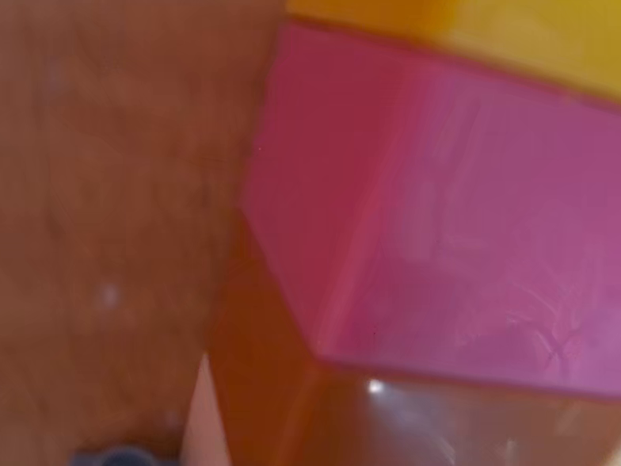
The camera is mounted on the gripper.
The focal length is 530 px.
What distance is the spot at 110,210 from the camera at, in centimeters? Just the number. 6.1
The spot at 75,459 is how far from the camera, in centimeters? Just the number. 6.9
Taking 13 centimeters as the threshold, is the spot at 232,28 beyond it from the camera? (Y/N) N
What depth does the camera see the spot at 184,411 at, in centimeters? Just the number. 7.3
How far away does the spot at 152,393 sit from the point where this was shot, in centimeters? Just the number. 7.1
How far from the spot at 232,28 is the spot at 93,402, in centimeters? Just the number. 4.8
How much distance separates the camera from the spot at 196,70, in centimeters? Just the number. 5.9
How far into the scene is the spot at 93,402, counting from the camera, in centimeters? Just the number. 6.8
